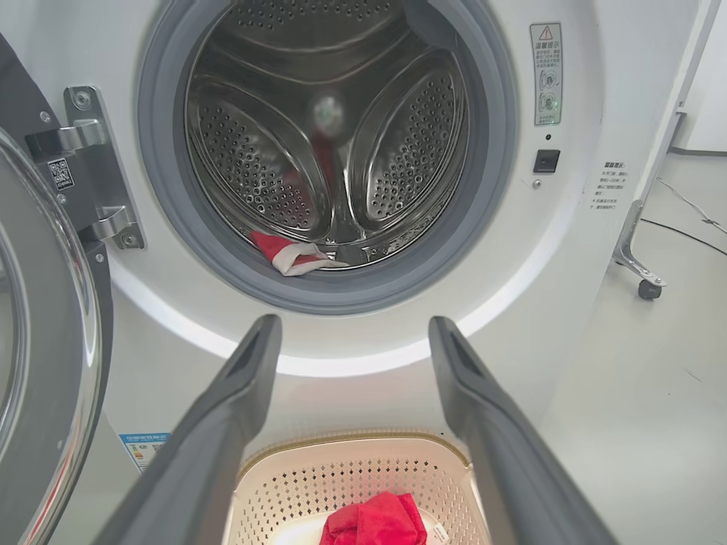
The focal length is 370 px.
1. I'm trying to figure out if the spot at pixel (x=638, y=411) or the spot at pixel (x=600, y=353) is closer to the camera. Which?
spot at pixel (x=638, y=411)
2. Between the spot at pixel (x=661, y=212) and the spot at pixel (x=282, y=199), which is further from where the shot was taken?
spot at pixel (x=661, y=212)
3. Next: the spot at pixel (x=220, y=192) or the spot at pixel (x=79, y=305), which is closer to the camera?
spot at pixel (x=79, y=305)
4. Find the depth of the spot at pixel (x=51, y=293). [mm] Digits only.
193
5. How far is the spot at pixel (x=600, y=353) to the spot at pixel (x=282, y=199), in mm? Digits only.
765
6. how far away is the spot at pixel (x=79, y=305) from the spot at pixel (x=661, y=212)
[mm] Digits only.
2050
